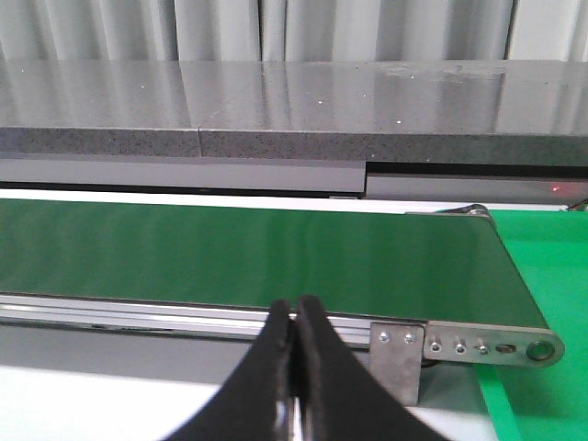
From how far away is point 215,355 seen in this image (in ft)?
1.20

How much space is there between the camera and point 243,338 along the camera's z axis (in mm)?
326

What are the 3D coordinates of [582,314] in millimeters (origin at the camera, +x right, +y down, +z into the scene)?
(251, 91, 394)

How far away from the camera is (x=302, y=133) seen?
580 millimetres

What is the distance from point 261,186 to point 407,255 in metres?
0.32

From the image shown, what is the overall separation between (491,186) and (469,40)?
0.64m

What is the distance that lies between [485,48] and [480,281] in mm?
937

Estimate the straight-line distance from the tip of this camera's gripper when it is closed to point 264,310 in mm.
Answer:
194

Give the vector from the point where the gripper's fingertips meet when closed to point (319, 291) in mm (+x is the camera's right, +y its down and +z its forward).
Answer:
(17, 26, 203)

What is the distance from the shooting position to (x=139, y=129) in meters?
0.60

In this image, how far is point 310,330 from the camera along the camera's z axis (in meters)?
0.09

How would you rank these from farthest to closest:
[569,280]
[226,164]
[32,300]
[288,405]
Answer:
[226,164]
[569,280]
[32,300]
[288,405]

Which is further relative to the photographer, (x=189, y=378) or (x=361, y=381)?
(x=189, y=378)

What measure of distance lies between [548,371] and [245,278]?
0.23 metres

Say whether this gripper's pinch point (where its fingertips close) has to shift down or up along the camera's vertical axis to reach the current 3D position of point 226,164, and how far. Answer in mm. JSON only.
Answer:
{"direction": "up", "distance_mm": 94}

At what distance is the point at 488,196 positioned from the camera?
60.2 cm

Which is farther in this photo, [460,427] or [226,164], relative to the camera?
[226,164]

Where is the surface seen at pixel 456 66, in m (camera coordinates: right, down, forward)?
(0.363, -0.315, 1.002)

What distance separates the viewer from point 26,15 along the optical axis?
3.685 ft

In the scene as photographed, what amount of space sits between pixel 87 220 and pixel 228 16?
0.80 metres

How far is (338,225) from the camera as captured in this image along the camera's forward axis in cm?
40.7

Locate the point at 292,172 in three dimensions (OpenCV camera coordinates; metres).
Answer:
(0.002, -0.052, 0.619)

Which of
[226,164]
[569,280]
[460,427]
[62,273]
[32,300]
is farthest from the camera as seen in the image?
[226,164]

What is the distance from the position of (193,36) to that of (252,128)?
0.63 m

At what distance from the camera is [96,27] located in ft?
3.72

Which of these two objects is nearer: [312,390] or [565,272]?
[312,390]

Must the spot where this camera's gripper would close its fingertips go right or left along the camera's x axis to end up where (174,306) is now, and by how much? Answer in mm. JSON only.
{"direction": "left", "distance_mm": 84}
